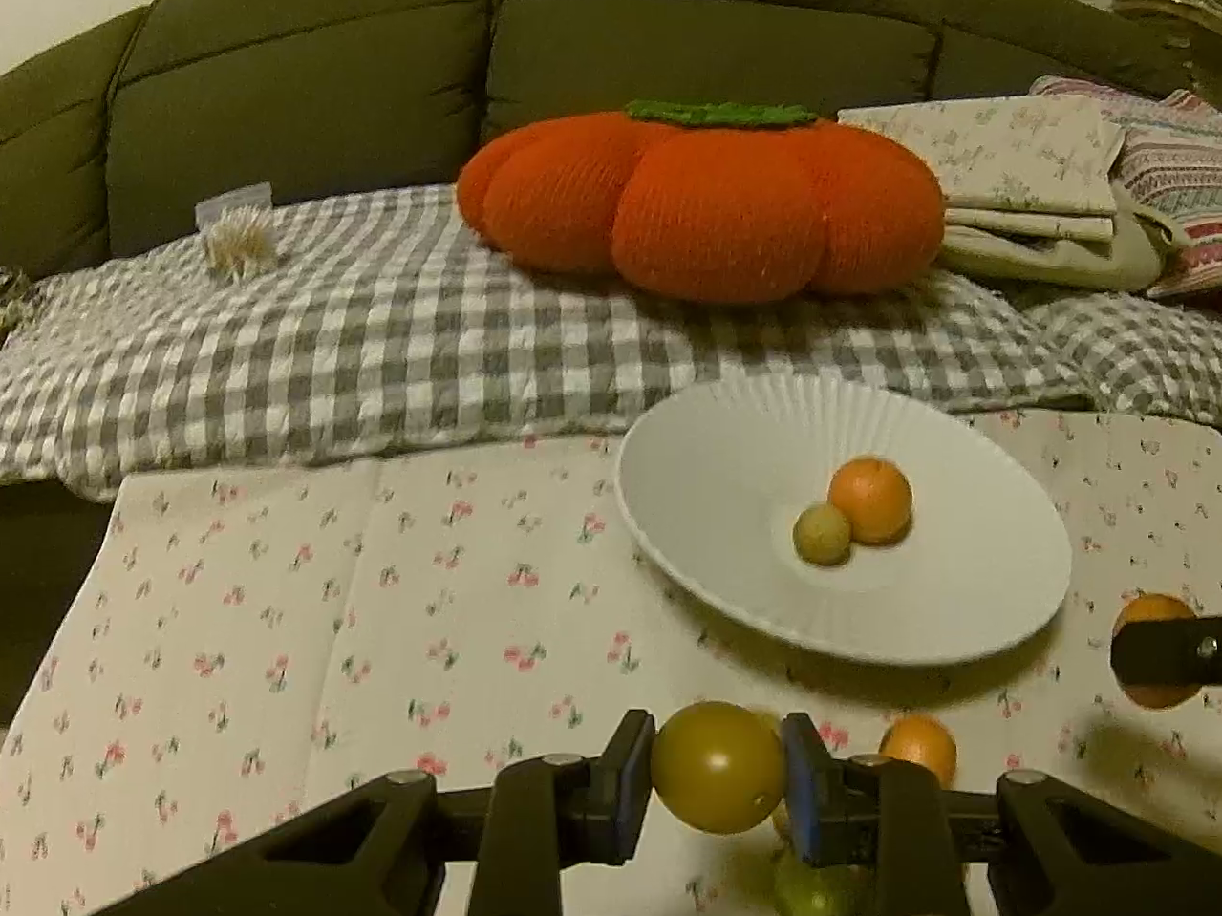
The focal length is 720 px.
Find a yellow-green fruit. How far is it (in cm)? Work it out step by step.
Pixel: (719, 765)
Edges: (718, 702), (718, 833)
Apparent size = 833 - 702 = 131 px
Actual size ~ 2.6 cm
Depth = focal length * actual size / apparent size = 720 * 2.6 / 131 = 14.3 cm
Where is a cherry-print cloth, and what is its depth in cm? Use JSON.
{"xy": [268, 641], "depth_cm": 26.7}
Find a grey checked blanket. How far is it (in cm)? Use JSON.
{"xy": [391, 334], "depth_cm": 37.4}
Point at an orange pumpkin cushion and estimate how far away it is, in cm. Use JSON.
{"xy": [698, 214], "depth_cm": 36.2}
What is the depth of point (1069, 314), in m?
0.56
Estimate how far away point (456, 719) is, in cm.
25.0
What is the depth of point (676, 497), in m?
0.31
